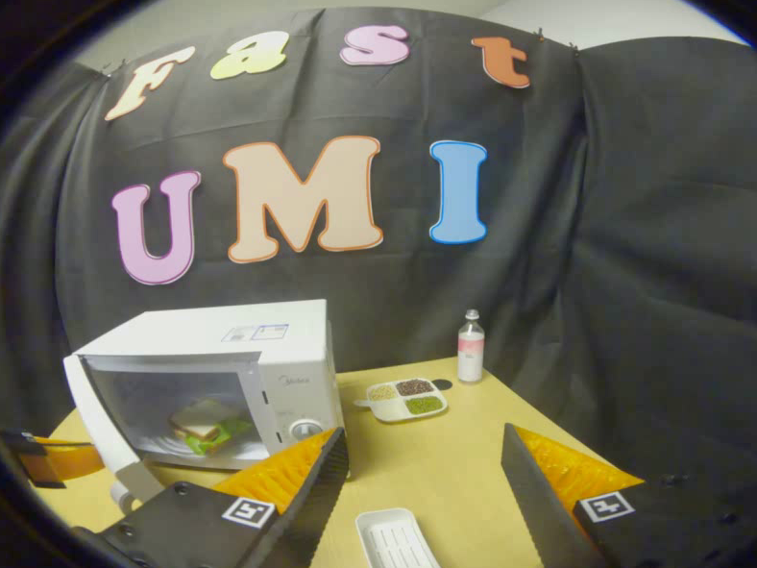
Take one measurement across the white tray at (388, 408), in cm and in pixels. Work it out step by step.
True size ≈ 18.0 cm
Opposite edges: (360, 406), (442, 394)
Apparent size = √((442 − 360)² + (406 − 394)²) = 83 px
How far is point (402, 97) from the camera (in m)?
0.60
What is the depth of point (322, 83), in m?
0.54
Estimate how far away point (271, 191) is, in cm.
58.9
